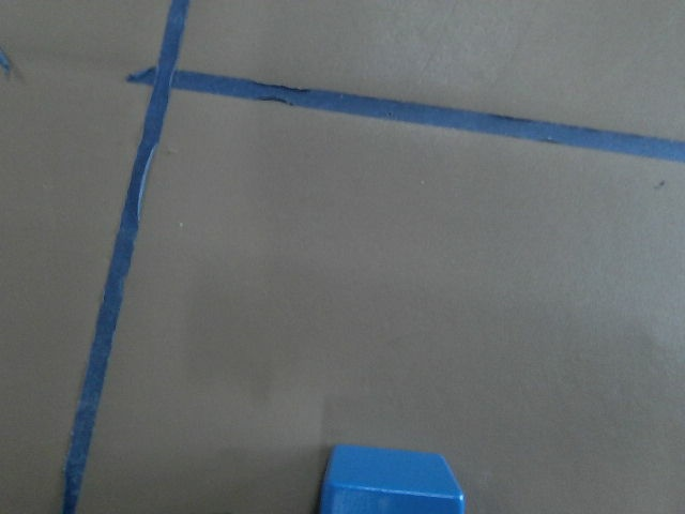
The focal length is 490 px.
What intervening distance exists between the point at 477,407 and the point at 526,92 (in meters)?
0.150

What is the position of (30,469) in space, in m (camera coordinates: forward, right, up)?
(0.224, -0.143, -0.098)

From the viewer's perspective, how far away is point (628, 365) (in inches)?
8.77

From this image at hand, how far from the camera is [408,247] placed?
9.09 inches

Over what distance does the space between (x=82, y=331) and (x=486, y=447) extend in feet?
0.631

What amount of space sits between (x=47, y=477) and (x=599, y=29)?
334mm

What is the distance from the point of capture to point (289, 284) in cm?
23.0

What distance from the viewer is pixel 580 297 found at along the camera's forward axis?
22.6 cm

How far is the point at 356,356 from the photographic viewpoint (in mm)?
226

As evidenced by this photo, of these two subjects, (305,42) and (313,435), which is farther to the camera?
(305,42)

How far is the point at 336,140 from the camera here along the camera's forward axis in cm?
23.7

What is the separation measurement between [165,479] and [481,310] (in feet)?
0.531

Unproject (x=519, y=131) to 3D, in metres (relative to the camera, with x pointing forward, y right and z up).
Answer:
(0.235, 0.084, 0.059)

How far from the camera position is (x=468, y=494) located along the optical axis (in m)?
0.219

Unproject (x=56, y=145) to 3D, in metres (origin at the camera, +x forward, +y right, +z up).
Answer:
(0.241, -0.140, 0.054)

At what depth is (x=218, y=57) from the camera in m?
0.243

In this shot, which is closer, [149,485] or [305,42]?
[149,485]

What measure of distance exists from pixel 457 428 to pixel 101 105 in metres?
0.228

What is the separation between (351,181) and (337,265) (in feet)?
0.132

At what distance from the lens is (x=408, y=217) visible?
0.762 ft
